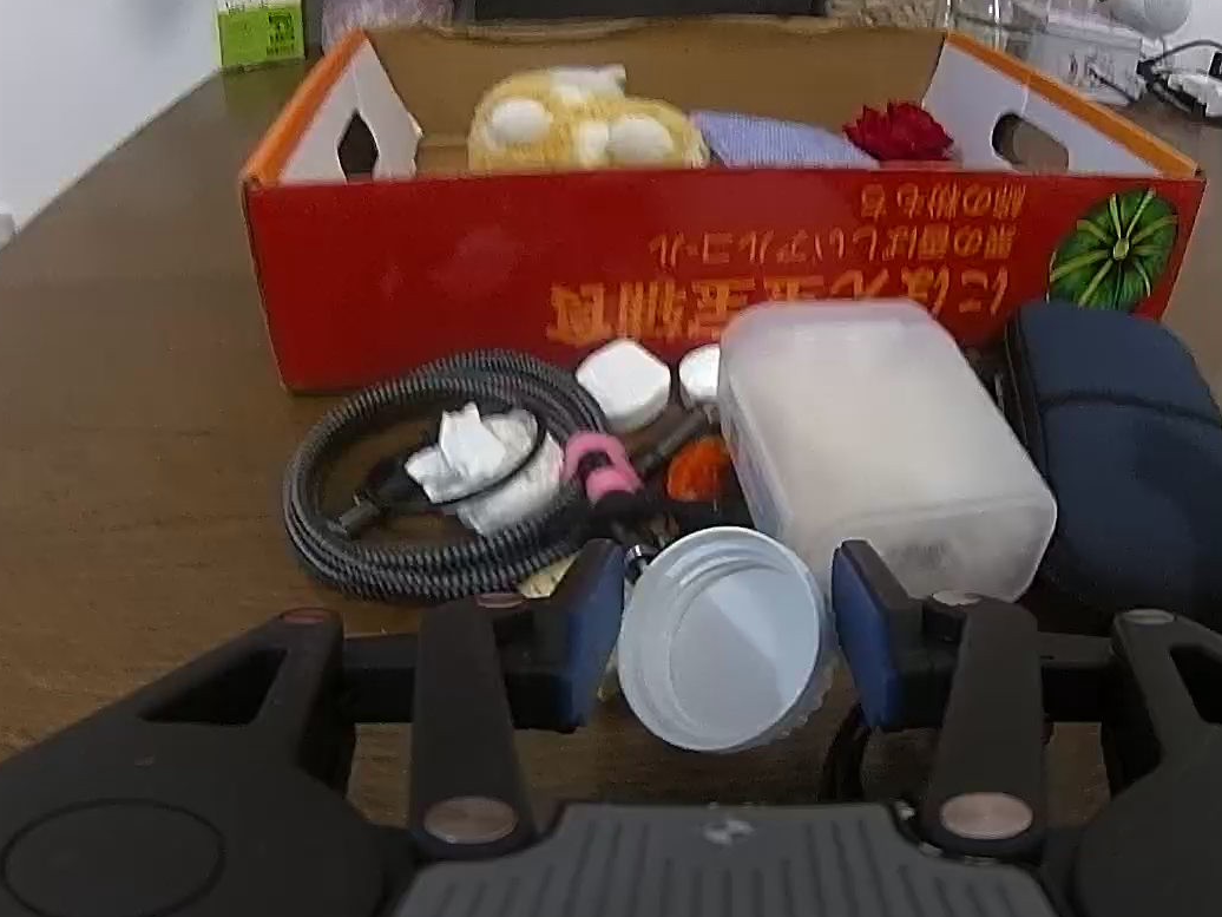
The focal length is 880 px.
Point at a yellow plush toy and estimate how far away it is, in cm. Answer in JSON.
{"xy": [575, 123], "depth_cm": 34.6}
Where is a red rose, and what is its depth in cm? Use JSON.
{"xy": [899, 131], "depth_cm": 43.3}
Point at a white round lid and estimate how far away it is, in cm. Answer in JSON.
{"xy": [722, 654], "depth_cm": 13.9}
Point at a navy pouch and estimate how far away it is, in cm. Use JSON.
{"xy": [1129, 453], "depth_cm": 21.9}
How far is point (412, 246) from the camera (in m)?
0.24
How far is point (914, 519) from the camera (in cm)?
18.1
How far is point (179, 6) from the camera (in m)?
0.66
